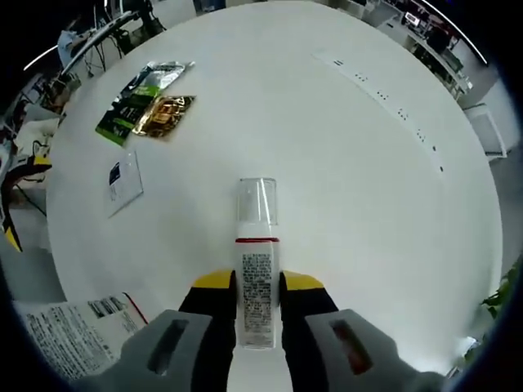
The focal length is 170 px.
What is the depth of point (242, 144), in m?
0.152
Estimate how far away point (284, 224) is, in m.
0.134
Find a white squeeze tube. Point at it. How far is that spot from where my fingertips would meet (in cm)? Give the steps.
Where the fingertips would meet: at (273, 267), depth ≈ 12.8 cm
White squeeze tube: at (257, 241), depth ≈ 10.0 cm
Ahead = object depth - fingertip depth = 10.0 - 12.8 = -2.8 cm
Right of the fingertips ≈ -1.3 cm
Down from the fingertips ≈ -2.9 cm
Total distance = sqrt(ahead^2 + right^2 + down^2) = sqrt((-2.8)^2 + (-1.3)^2 + (-2.9)^2) = 4.2 cm
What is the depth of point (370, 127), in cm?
15.8
